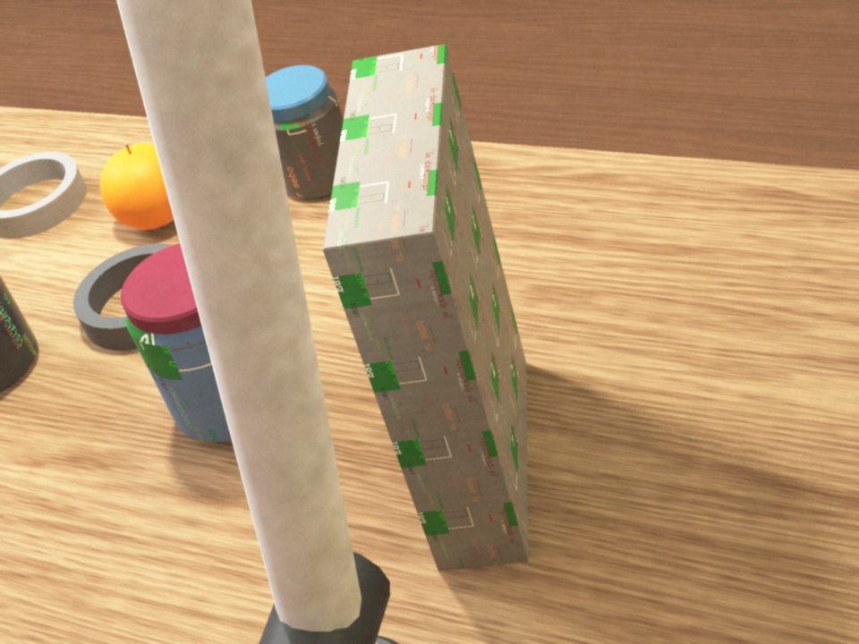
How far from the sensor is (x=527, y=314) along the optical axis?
3.264 feet

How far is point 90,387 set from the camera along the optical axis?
1.046 m

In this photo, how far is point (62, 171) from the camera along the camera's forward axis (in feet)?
4.158

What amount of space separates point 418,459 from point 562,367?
0.206 m

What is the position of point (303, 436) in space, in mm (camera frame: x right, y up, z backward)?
(-54, -49, -585)

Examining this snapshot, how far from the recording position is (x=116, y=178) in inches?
44.89

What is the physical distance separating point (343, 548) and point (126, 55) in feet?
7.448

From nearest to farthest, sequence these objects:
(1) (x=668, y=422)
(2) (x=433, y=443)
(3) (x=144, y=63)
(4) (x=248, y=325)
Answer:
(3) (x=144, y=63) → (4) (x=248, y=325) → (2) (x=433, y=443) → (1) (x=668, y=422)

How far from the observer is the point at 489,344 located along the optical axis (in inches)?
31.32

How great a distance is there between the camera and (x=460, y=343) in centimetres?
71.0

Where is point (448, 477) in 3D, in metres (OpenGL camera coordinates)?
(0.011, -0.088, -0.781)

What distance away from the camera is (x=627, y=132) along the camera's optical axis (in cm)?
217.4

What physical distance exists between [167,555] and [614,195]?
44.1cm

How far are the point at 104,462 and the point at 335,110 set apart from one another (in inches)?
13.67

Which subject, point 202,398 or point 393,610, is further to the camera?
point 202,398

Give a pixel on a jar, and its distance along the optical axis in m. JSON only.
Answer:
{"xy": [306, 129], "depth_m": 1.110}

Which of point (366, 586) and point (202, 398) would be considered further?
point (202, 398)

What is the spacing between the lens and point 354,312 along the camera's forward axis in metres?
0.699
